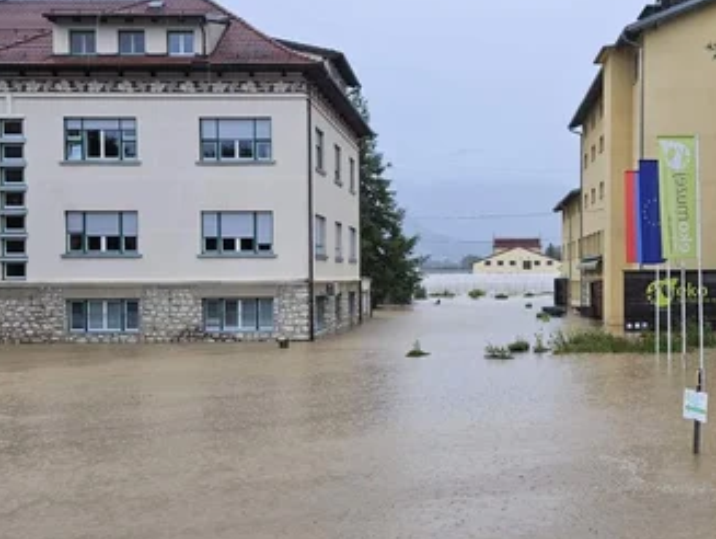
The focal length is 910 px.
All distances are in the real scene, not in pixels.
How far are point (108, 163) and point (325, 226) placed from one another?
294 inches

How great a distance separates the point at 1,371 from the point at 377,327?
1821cm

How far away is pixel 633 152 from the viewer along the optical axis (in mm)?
33489

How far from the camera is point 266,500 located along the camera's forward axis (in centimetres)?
843

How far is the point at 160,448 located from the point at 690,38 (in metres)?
26.2

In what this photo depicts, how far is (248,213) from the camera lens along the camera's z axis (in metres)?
30.0

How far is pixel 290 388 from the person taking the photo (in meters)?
17.1

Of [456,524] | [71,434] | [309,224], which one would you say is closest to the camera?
[456,524]

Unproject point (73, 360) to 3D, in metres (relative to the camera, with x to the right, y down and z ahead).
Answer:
(-7.27, 2.37, 24.38)

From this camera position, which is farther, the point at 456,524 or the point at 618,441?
the point at 618,441

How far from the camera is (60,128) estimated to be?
99.9 ft

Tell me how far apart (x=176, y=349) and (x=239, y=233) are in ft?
15.0

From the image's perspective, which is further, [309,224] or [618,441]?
[309,224]

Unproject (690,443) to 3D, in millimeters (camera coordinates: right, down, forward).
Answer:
(3970, 2077, 10464)

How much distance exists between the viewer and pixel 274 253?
2986 cm

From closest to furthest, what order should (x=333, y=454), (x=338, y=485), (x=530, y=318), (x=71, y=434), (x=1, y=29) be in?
(x=338, y=485) → (x=333, y=454) → (x=71, y=434) → (x=1, y=29) → (x=530, y=318)

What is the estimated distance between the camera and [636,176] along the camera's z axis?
2460 cm

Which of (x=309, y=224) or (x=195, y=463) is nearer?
(x=195, y=463)

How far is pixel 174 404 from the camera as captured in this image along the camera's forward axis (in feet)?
50.4

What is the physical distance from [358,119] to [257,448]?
2824 centimetres

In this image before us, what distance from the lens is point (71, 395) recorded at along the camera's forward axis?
55.2ft

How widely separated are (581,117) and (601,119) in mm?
6484

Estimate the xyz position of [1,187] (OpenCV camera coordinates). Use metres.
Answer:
(-11.31, -2.60, 30.65)
